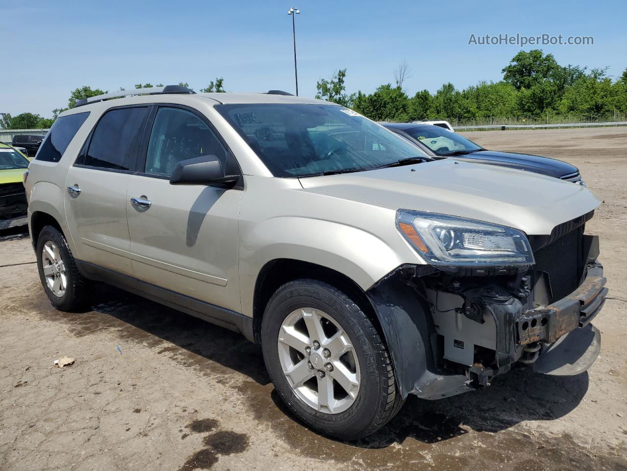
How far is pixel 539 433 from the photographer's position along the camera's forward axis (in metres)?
2.95

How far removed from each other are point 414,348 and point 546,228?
2.75 ft

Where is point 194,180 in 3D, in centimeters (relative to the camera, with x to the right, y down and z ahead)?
(-67, -31, 310)

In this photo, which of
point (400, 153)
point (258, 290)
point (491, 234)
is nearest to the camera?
point (491, 234)

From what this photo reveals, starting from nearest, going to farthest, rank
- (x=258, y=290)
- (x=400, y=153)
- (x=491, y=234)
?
(x=491, y=234), (x=258, y=290), (x=400, y=153)

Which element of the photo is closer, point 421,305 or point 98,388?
point 421,305

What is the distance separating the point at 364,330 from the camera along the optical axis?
2.59 meters

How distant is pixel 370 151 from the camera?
3.78 metres

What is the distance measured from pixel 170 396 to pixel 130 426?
1.20 feet

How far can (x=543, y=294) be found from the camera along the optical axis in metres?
2.76

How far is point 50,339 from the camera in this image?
4.55 metres

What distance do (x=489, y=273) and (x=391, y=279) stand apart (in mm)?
444

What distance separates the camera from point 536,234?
100.0 inches

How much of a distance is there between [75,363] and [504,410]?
9.80 feet

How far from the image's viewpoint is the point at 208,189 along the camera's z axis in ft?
11.1

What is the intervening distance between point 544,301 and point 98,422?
258 centimetres

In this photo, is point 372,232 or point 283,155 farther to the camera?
point 283,155

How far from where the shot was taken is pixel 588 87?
183ft

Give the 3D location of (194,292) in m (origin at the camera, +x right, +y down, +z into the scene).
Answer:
(-0.78, 0.37, 3.58)

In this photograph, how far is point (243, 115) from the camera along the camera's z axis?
11.7ft

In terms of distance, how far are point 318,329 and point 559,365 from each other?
1.27 meters

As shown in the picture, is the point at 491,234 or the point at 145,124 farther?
the point at 145,124

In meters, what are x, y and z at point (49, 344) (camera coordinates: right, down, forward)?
(-2.14, 0.88, 4.44)
